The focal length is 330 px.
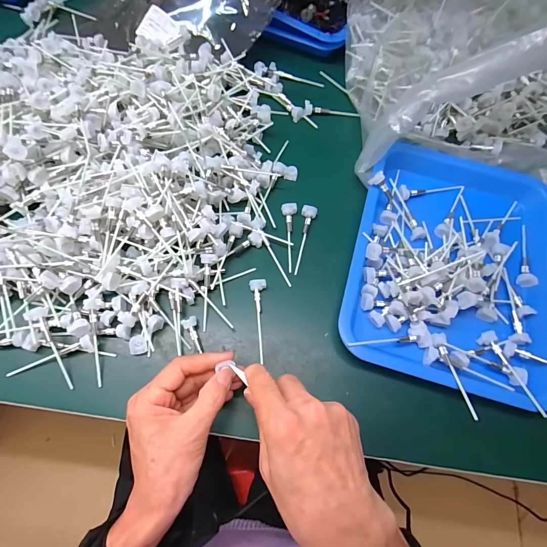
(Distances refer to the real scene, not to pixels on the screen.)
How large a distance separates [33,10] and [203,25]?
0.284 metres

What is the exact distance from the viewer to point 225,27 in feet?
1.649

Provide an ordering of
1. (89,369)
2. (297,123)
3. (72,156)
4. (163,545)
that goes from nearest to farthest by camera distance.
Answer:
1. (163,545)
2. (89,369)
3. (72,156)
4. (297,123)

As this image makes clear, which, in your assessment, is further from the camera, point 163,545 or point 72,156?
point 72,156

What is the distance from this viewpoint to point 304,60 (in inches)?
20.30

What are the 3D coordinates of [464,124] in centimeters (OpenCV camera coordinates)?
(25.4, -19.8, 43.7)

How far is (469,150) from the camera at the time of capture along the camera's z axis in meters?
0.448

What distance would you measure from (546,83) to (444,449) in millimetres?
511

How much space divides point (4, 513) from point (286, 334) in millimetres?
1114

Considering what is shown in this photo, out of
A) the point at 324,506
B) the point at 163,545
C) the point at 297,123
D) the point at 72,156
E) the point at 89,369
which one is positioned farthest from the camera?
the point at 297,123

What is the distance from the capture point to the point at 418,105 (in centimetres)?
34.8

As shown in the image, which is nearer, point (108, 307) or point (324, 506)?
point (324, 506)

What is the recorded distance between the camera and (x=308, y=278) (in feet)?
1.253

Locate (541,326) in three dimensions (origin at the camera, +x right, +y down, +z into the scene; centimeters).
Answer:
(28.7, 5.7, 35.2)

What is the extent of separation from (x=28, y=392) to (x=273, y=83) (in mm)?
490

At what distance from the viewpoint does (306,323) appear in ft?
1.184

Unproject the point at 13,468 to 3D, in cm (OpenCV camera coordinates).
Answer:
(-74.6, 56.0, 94.2)

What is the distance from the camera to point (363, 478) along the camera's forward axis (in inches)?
8.57

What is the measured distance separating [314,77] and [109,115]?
1.016 feet

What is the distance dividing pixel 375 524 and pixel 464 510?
3.348ft

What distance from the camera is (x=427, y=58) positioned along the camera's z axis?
43.0cm

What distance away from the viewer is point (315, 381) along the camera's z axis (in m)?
0.341

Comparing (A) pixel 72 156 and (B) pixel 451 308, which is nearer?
(B) pixel 451 308
